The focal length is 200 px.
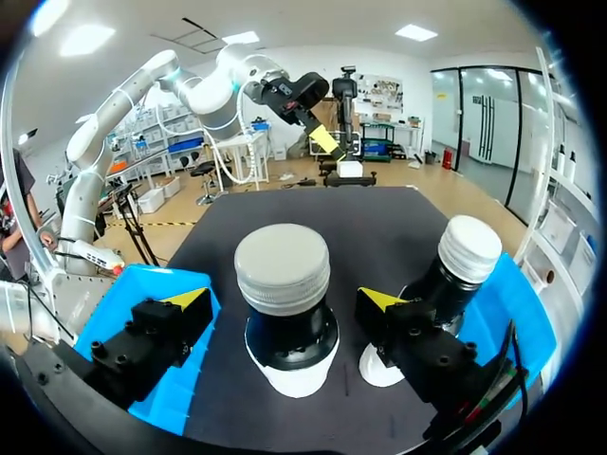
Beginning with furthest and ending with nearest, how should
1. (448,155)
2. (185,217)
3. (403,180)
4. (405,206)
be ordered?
(448,155) > (403,180) > (185,217) > (405,206)

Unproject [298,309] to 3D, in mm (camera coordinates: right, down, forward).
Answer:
(2, 34, 74)

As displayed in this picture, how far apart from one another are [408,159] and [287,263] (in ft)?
15.412

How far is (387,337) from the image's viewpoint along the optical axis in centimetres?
6.2

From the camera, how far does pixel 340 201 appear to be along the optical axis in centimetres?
54.5

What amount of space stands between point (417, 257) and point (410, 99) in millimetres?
4952

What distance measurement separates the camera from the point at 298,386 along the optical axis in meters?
0.118

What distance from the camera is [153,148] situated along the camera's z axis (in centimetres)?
380.3

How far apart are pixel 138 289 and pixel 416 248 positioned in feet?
1.736

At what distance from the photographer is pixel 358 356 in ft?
0.642

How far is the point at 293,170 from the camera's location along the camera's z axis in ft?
11.020

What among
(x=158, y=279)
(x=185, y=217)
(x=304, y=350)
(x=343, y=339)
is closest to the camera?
(x=304, y=350)

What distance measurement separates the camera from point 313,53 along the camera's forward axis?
3.093m

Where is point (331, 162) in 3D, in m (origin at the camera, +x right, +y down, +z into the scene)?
(0.586, -0.898, 2.904)

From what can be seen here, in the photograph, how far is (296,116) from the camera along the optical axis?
11.28 inches

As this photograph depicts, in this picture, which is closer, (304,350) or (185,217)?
(304,350)

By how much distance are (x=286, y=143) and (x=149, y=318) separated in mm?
4341

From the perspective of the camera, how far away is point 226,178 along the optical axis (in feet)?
8.958

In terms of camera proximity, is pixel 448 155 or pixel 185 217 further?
pixel 448 155

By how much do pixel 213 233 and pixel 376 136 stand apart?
14.077 feet

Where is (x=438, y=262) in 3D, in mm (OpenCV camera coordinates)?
(82, 23, 89)

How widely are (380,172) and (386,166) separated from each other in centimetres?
46.6

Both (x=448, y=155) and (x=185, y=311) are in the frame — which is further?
(x=448, y=155)
